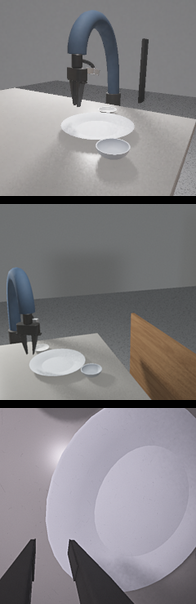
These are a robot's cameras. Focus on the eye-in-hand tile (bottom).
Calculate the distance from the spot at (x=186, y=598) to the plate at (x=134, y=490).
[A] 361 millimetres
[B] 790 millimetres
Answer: A
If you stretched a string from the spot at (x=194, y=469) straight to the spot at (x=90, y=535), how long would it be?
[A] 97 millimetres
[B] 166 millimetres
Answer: B
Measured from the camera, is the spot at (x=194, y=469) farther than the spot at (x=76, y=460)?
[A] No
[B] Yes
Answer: B
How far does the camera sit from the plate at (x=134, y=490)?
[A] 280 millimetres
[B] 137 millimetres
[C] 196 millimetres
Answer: C
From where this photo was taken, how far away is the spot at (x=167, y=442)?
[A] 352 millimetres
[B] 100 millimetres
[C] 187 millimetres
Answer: C
